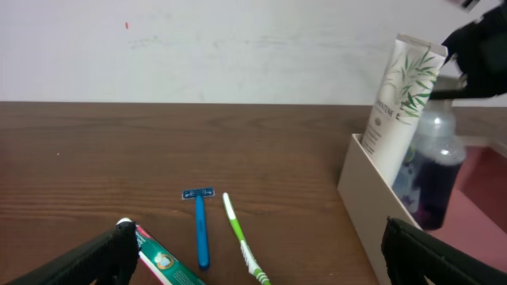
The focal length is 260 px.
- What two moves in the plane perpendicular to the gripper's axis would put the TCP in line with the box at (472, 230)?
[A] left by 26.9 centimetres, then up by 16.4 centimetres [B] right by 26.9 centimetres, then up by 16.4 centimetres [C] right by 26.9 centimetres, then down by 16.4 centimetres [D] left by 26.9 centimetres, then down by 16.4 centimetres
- [C]
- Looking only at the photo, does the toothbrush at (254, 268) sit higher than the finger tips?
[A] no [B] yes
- [A]
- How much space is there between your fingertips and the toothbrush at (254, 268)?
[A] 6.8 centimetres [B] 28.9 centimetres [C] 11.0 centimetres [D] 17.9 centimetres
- [D]
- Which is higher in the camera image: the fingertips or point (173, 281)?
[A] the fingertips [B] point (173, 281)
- [A]
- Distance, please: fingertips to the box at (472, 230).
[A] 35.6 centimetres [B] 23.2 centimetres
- [A]
